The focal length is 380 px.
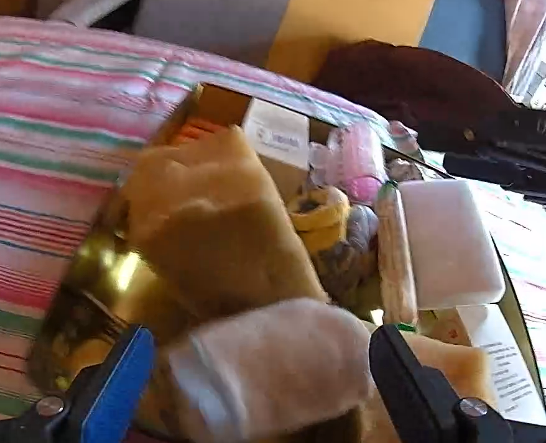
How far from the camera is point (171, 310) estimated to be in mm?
202

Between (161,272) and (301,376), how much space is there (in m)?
0.067

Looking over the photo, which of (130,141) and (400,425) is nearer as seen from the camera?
(400,425)

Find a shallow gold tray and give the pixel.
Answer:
(95, 284)

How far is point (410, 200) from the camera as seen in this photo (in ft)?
0.816

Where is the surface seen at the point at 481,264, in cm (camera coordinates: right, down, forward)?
(12.9, 2.6, 21.0)

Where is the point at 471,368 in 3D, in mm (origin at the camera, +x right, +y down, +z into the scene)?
(94, 69, 153)

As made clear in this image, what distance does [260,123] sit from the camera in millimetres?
275

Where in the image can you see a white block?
(446, 240)

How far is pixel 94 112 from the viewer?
313mm

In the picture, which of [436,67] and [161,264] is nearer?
[161,264]

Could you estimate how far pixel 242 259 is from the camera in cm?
14.6

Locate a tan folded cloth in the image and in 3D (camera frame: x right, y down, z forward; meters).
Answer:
(219, 228), at (-0.019, 0.002, 0.137)

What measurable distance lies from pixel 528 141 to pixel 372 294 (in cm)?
11.7

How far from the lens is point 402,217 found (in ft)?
0.742

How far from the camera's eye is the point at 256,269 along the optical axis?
149 millimetres

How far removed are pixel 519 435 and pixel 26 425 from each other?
0.361 ft

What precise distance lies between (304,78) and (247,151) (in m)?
0.907

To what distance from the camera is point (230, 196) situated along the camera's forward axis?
0.453 ft

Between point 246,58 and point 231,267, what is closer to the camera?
point 231,267
